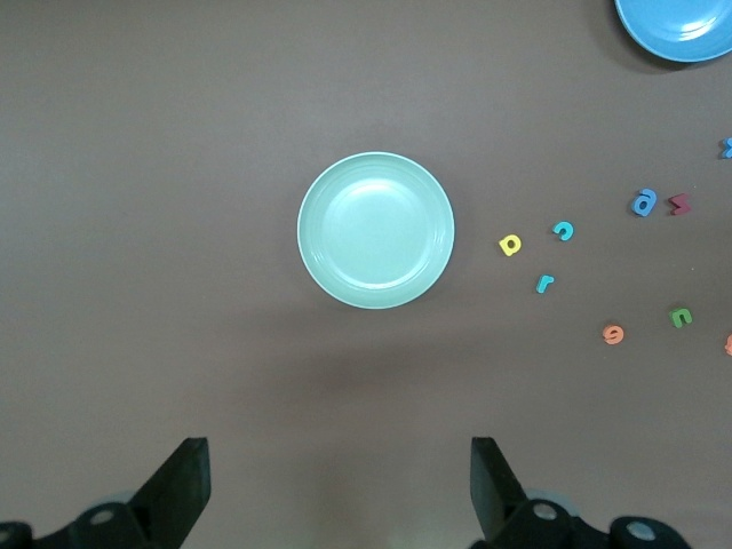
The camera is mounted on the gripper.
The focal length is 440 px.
I want to know how far the spot at pixel (133, 69) is from the camera. Measure in centimeters. Format: JSON
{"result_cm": 54.5}
Compute the norm of the vector from the spot at pixel (256, 161) to the spot at pixel (23, 197). Measure in centimeters. Format: JSON
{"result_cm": 31.0}
What's the camera depth reading for the spot at pixel (127, 207)? Measure in centimeters. Format: JSON
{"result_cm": 57.5}
The spot at pixel (389, 391) is how far from the spot at pixel (154, 367)? Measure in centimeters. Format: JSON
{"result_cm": 32.9}
is the spot at pixel (256, 161) closer than 79 cm to the camera
Format: JSON
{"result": true}
How far away from the viewer does the spot at pixel (657, 261) sit? Measure in centimeters. Format: JSON
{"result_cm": 59.2}
Tell me the distance between the spot at pixel (127, 207) and the spot at pixel (133, 69). Measure in centimeters. Format: JSON
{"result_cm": 17.1}
Give me the range from the camera to the spot at pixel (23, 197). Measure in centimeters. Format: JSON
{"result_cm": 57.2}
